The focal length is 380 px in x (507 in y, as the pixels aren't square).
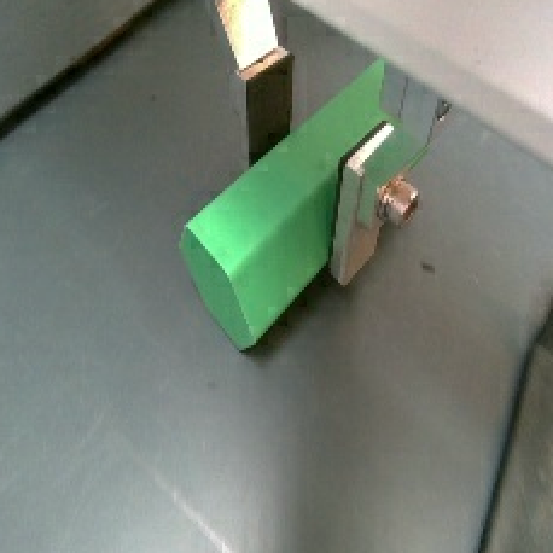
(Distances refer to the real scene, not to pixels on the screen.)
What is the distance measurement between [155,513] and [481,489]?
0.10 meters

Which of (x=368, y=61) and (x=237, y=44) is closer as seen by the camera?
(x=237, y=44)

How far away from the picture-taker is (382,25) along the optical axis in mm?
67

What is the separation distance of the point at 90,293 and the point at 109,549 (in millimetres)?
74

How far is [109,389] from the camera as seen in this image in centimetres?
13.4

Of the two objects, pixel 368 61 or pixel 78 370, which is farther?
pixel 368 61

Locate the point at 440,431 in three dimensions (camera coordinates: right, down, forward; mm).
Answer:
(56, 39, 126)

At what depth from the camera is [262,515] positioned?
4.54 inches

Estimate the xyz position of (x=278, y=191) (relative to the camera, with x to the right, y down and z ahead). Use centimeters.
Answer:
(0.1, -2.2, 13.5)

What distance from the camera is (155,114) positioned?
0.20 metres

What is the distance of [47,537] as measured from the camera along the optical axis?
113 mm

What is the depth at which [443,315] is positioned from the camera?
14.6 centimetres

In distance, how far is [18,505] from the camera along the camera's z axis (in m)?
0.12

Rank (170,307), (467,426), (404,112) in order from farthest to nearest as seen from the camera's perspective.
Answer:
(170,307)
(467,426)
(404,112)

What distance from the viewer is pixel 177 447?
0.12 m

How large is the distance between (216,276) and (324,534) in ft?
0.23

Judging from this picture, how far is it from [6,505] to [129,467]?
3.8 centimetres

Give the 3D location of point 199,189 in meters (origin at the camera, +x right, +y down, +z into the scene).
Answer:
(-0.036, -0.031, 0.179)

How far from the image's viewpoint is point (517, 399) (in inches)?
4.98

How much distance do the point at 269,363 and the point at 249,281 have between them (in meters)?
0.03

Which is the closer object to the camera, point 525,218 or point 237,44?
point 237,44

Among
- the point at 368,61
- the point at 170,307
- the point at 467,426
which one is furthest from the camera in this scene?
the point at 368,61

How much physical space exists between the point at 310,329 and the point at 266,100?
68mm
